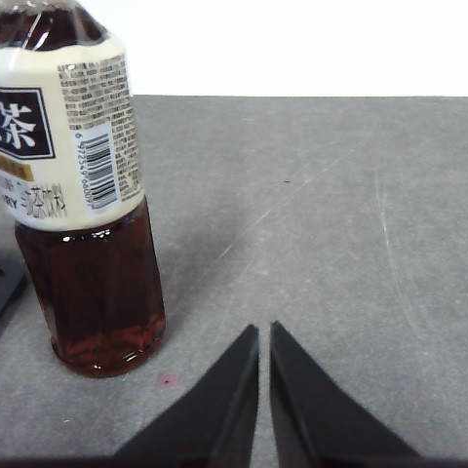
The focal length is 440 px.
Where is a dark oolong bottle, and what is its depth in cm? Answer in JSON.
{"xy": [78, 194], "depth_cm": 18.5}
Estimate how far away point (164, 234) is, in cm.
36.5
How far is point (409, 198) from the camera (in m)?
0.43
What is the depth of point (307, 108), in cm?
64.0
